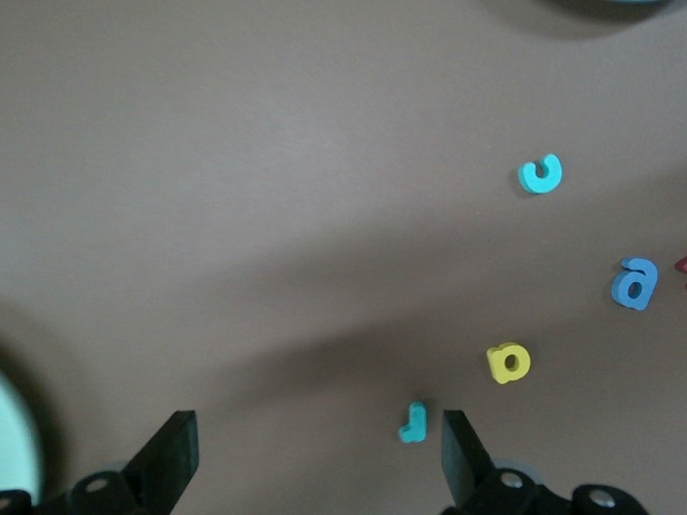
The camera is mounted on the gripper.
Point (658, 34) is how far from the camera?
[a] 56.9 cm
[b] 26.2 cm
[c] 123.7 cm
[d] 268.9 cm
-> [b] 26.2 cm
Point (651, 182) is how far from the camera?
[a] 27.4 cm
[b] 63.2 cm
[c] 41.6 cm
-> [a] 27.4 cm
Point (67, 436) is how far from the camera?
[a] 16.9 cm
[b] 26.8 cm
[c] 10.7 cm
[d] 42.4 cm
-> [b] 26.8 cm
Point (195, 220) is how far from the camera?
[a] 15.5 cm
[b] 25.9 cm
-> [b] 25.9 cm
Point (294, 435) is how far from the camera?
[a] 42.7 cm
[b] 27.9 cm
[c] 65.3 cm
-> [b] 27.9 cm
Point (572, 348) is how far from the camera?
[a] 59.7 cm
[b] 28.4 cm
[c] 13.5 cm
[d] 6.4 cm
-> [b] 28.4 cm
